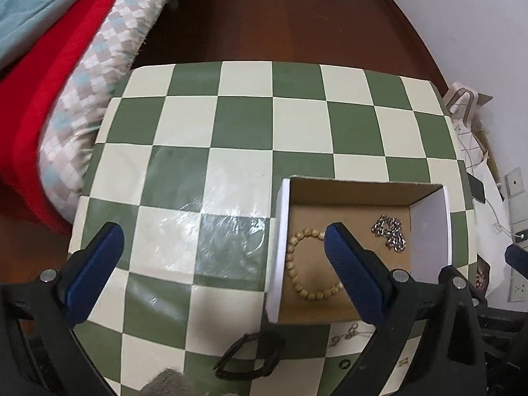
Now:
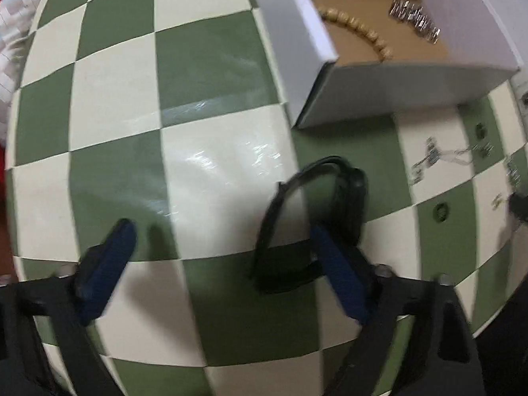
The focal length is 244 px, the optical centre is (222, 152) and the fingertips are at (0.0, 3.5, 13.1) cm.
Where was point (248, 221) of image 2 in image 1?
[224, 343]
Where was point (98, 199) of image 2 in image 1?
[144, 308]
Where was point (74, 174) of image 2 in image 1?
[129, 288]
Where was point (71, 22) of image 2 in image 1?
[137, 164]
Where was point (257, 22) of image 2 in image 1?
[269, 229]
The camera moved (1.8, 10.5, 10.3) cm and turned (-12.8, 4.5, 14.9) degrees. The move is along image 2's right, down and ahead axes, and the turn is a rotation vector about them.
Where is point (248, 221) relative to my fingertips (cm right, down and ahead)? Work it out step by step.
In image 1: (224, 343)
Lens distortion: too large to triangulate
Depth ≈ 13.0 cm
Right of the camera = (x - centre x) · depth / focal length = (248 - 222) · 13.0 / 244 = 1.4 cm
Down from the camera = (y - centre y) · depth / focal length = (221 - 152) · 13.0 / 244 = 3.7 cm
Offset = (right, down, depth) - fingertips = (1.4, 3.7, 13.0) - (0.0, 3.5, 13.1) = (1.4, 0.2, -0.1) cm
Would the fingertips close on that exact spot? yes
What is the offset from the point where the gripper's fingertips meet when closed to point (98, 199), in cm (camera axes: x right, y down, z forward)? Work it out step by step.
In image 1: (144, 308)
Lens distortion: too large to triangulate
Depth ≈ 14.2 cm
Right of the camera ≈ -8.1 cm
Down from the camera ≈ 3.1 cm
Offset = (right, down, depth) - fingertips = (-8.1, 3.1, 14.2) - (0.0, 3.5, 13.1) = (-8.1, -0.4, 1.1) cm
Would the fingertips close on that exact spot? no
